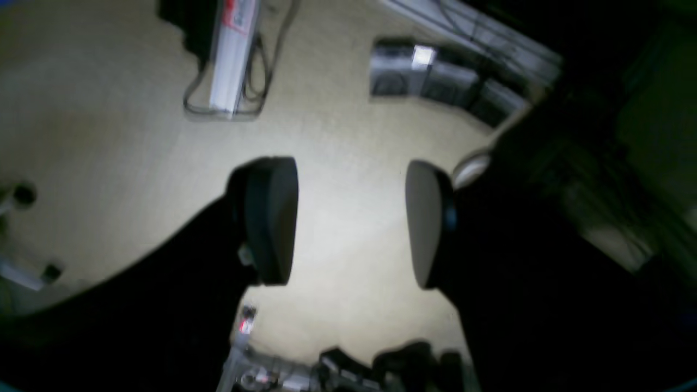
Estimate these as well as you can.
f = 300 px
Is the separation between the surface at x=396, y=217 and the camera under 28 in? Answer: no
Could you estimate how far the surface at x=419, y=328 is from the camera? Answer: about 45.8 in
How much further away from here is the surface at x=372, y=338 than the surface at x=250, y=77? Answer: about 19.7 in
